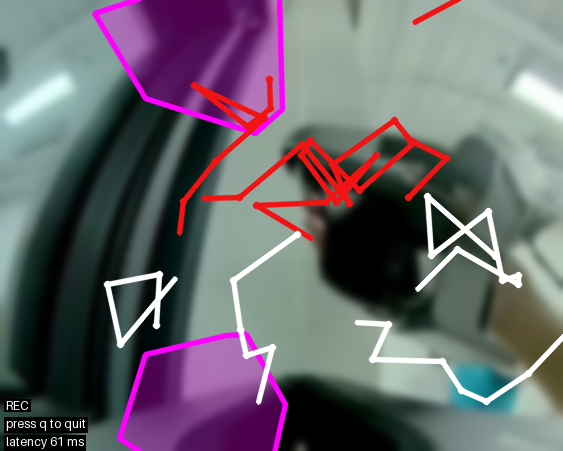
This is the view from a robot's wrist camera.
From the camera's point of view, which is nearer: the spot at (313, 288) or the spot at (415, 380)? I'd say the spot at (313, 288).
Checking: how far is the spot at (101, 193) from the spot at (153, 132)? Around 9.8cm.
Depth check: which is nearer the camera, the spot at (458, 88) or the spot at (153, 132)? Going with the spot at (153, 132).
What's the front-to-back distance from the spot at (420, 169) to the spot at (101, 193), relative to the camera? It's 12.2cm farther away.
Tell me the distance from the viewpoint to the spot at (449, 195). Close to 9.6cm.
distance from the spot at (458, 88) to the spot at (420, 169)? Around 212.6cm, point to point.
